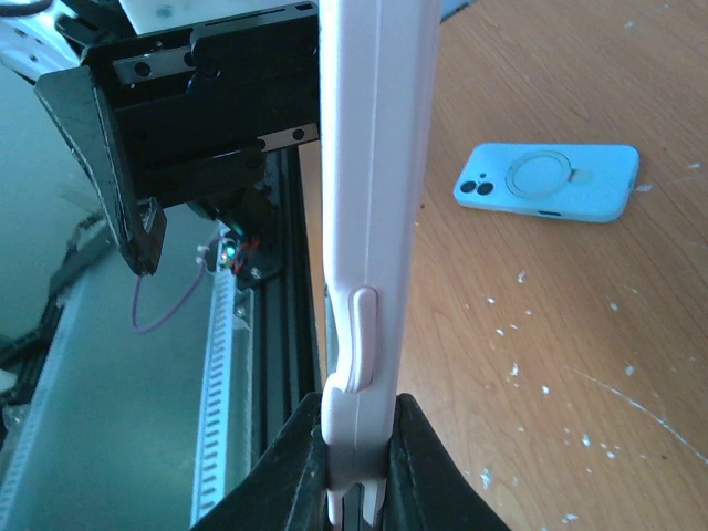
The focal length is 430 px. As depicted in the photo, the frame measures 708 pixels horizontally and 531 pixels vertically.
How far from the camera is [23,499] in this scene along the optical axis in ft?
1.814

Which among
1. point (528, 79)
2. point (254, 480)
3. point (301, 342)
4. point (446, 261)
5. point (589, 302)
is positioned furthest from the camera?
point (528, 79)

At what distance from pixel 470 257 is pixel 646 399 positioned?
0.176 meters

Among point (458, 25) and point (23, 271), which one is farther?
point (23, 271)

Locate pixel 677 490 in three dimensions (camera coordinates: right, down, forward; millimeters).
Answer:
(187, 131, 248)

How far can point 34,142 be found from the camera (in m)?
0.805

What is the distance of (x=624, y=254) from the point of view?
331 millimetres

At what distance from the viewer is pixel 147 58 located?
16.7cm

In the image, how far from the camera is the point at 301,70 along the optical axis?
182mm

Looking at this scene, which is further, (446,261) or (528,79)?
(528,79)

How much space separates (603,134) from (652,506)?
30.4 cm

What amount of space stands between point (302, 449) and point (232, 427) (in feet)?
1.347

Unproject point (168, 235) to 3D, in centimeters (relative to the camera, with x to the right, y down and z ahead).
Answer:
(-30.9, -4.8, 72.2)

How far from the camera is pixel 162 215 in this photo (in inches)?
6.84

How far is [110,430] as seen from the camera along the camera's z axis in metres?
0.535

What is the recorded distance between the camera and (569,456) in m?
0.282

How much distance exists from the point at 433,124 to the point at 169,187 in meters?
0.402
